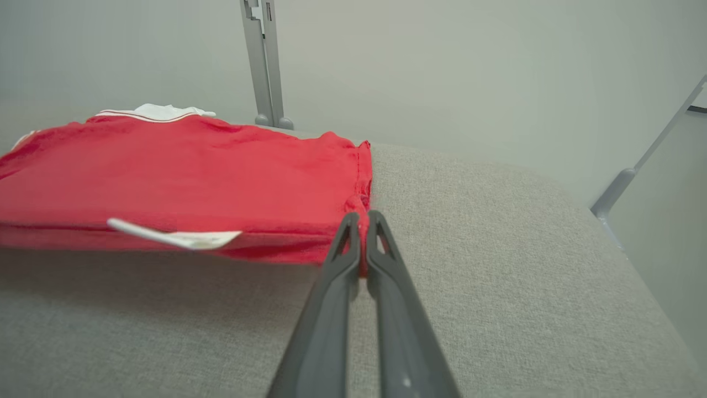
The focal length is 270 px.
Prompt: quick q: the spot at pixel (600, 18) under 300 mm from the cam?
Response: nope

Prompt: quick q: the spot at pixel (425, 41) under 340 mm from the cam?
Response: nope

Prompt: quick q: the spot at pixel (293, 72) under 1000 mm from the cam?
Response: yep

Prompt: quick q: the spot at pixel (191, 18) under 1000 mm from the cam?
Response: yep

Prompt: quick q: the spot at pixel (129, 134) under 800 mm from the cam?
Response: yep

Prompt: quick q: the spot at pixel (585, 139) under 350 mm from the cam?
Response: nope

